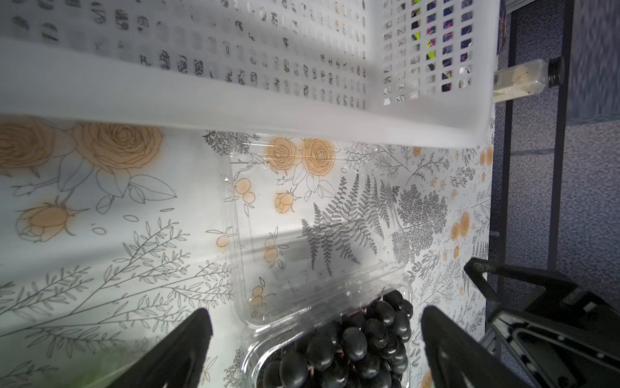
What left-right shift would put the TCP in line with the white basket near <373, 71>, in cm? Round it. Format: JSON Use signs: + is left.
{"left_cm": -7}

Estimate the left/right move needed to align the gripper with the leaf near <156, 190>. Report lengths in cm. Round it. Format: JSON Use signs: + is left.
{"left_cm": 10}

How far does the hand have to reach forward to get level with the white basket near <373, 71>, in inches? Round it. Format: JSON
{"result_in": 8}

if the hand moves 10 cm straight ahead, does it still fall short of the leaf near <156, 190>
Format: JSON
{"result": false}

